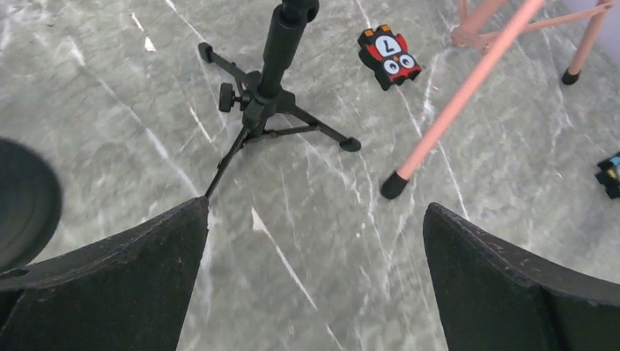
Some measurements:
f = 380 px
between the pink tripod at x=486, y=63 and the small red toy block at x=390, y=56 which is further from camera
the small red toy block
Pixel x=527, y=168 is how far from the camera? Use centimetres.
43.4 cm
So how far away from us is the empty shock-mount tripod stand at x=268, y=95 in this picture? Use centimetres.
26.8 cm
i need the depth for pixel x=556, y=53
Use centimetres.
52.5 cm
